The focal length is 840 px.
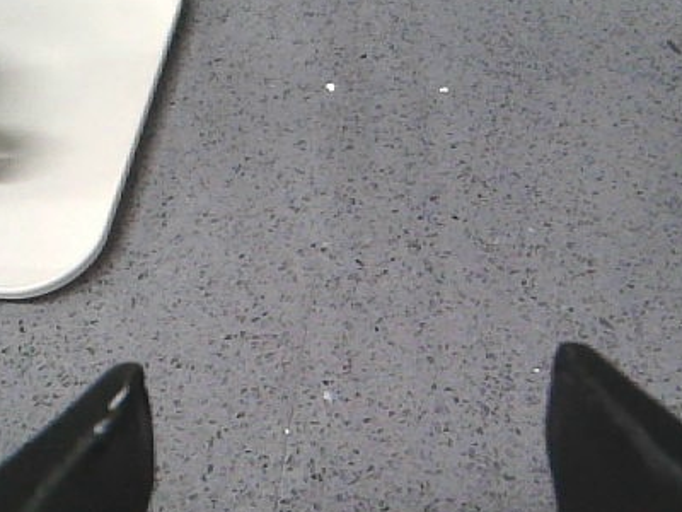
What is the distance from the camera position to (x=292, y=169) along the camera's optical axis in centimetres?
39.6

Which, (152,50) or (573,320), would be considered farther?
(152,50)

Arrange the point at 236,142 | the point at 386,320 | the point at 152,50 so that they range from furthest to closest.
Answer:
1. the point at 152,50
2. the point at 236,142
3. the point at 386,320

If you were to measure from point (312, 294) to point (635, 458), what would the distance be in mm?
275

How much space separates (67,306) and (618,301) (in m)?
0.231

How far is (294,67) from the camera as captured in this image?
434 mm

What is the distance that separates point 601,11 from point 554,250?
0.529ft

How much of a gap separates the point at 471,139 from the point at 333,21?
0.110 metres

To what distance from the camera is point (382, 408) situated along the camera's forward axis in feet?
1.084

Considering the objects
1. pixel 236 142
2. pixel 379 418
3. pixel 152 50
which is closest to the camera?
pixel 379 418

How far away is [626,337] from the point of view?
13.52 inches

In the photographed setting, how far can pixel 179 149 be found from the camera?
0.405 meters

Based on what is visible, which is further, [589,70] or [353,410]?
[589,70]

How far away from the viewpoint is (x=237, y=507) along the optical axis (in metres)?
0.312

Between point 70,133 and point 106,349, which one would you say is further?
point 70,133

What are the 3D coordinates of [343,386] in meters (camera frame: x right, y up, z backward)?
(0.001, -0.051, -0.336)

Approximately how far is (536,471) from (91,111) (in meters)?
0.269

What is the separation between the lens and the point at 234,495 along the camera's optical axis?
31.5cm

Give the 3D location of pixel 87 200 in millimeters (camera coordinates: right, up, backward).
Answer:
(-117, 26, -388)

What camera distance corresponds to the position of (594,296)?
354 millimetres

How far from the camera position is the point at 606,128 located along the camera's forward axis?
403 mm

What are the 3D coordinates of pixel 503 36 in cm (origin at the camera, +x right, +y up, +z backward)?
(8.7, 11.7, -44.1)

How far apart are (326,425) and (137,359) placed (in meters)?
0.082
